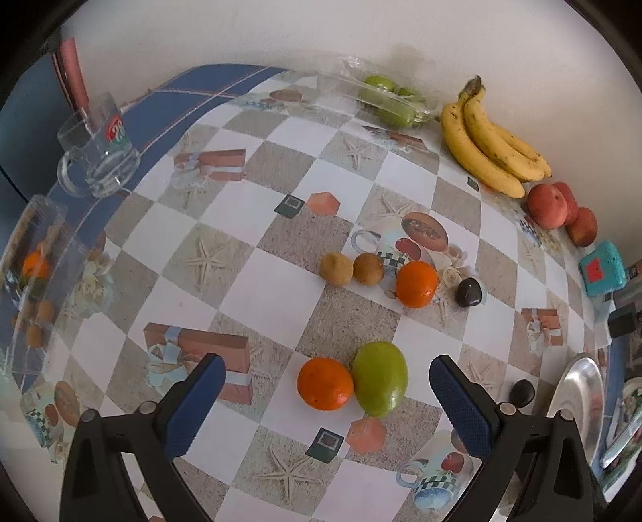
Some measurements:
Input: Need depth of the spot at pixel (170, 221) from the camera.
Output: 20.1 cm.
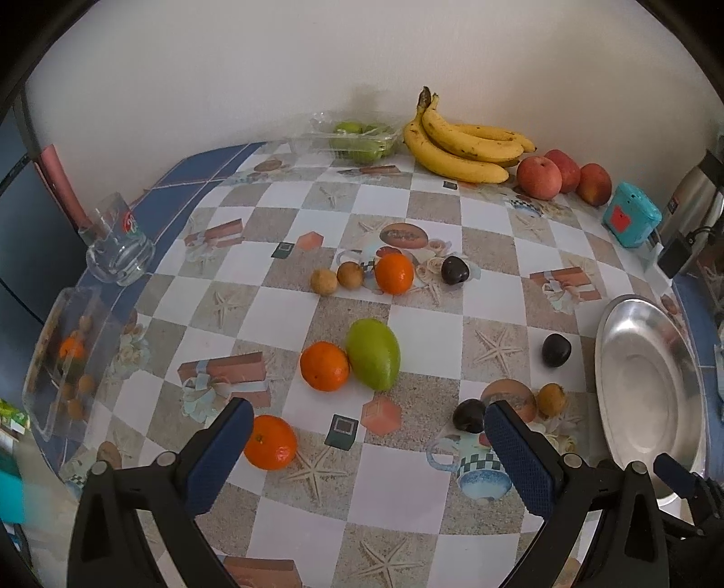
Input: Need depth of the spot at pixel (215, 440) from the camera.
Output: 7.4 cm.
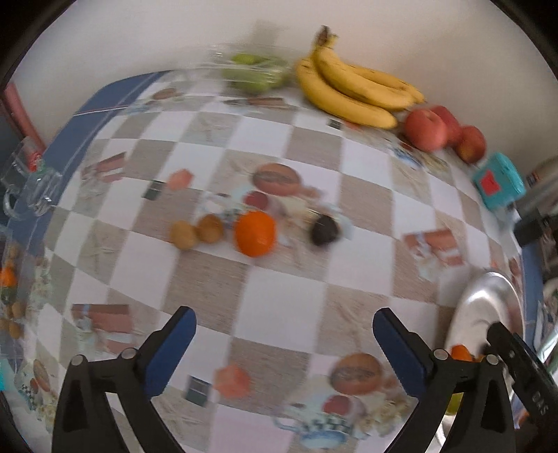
Input: Need depth of the spot at pixel (307, 72) from the camera.
Output: 23.5 cm.
